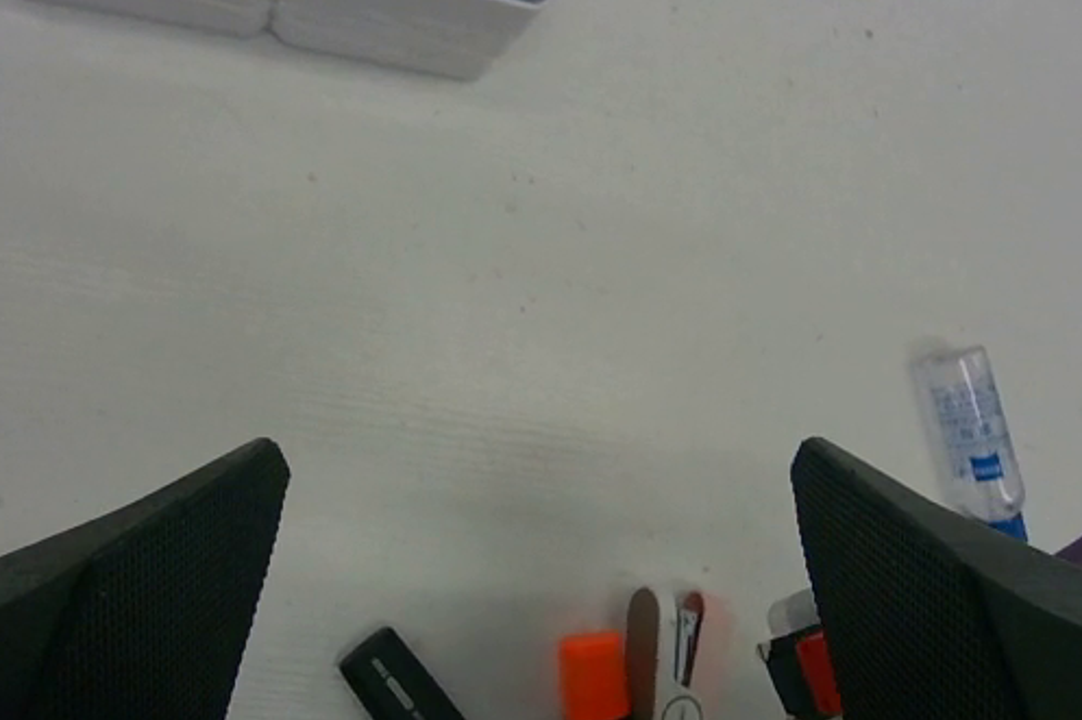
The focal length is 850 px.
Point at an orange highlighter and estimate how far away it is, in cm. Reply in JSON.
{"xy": [588, 655], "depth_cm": 34.6}
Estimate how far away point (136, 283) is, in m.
0.308
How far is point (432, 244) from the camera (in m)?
0.356
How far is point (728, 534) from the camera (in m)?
0.397
